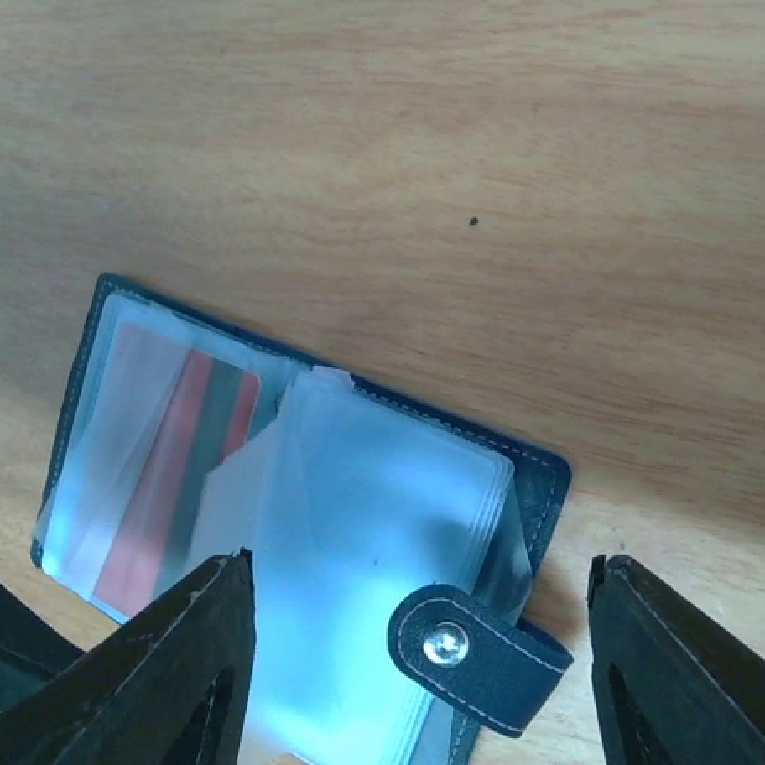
Placing a thin print of this photo face down on a lightbox and looking down through the paper, which side would the credit cards at (171, 463) appear on: left or right? Right.
To measure how far the credit cards at (171, 463) is from the gripper, holding the tape's zero end at the credit cards at (171, 463), which way would the tape run as seen from the camera, left or right? Right.
